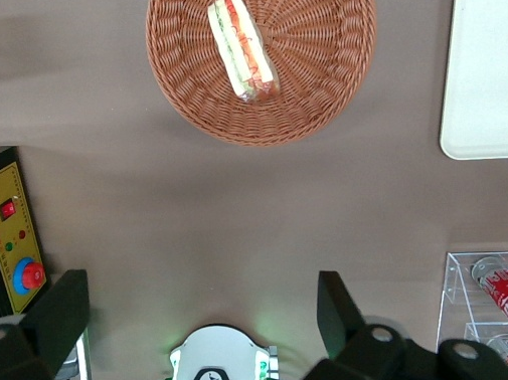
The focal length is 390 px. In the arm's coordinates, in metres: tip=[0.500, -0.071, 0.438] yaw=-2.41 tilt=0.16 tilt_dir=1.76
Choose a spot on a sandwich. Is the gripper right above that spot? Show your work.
Sandwich: at (242, 47)
Where the gripper would land: (248, 101)
Error right in the picture ~ -0.002 m
Error up in the picture ~ 0.080 m
Picture right, in the arm's axes = (cos(yaw), sin(yaw)) = (cos(-2.41), sin(-2.41)) = (-0.744, -0.668)
Picture up, in the arm's axes = (-sin(yaw), cos(yaw)) = (0.668, -0.744)
Move = error right * picture right + error up * picture up = -0.002 * (-0.744, -0.668) + 0.080 * (0.668, -0.744) = (0.055, -0.058) m
Target = tip + move = (0.500, -0.071) + (0.055, -0.058) = (0.555, -0.129) m
Length of the move = sqrt(0.055**2 + (-0.058)**2) = 0.080 m
Lined up (within 0.02 m)? 0.080 >= 0.02, so no
